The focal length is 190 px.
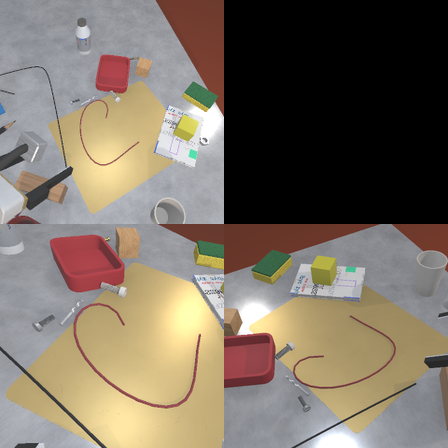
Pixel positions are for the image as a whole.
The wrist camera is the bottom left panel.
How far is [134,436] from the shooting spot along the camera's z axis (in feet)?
0.67

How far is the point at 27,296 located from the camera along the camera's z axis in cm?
35.8

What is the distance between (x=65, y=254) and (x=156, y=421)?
0.39m

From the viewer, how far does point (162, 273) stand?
0.42m

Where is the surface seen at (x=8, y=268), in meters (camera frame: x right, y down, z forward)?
(-0.187, -0.123, 0.409)

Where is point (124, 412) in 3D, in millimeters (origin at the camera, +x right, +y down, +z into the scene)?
(16, 92, 223)

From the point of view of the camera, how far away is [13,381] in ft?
0.83

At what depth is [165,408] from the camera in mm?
223

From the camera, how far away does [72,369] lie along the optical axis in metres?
0.26

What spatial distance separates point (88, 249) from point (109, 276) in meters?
0.14

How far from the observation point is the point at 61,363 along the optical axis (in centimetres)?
27.0

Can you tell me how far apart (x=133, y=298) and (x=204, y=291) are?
14.6 centimetres

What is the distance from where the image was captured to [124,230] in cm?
43.8

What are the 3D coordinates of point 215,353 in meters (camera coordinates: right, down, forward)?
(0.165, 0.026, 0.278)

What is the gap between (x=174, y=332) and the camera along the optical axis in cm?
30.7
